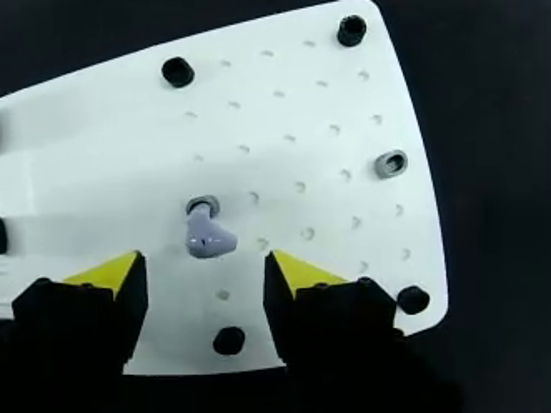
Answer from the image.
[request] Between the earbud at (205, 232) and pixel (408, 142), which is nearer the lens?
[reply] The earbud at (205, 232).
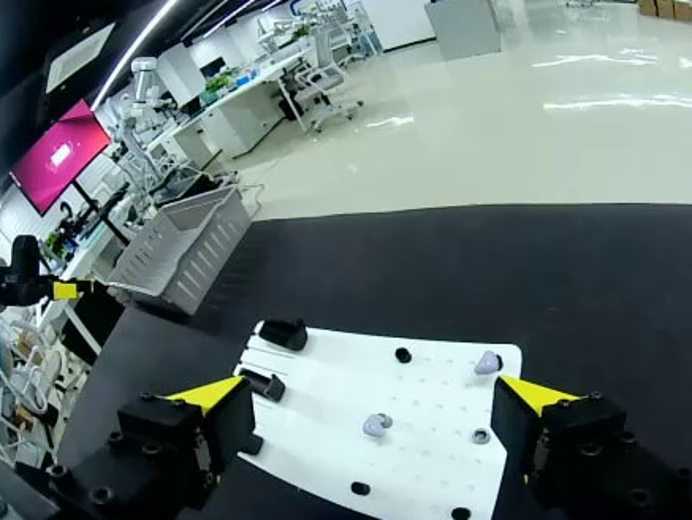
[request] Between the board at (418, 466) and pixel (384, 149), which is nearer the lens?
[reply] The board at (418, 466).
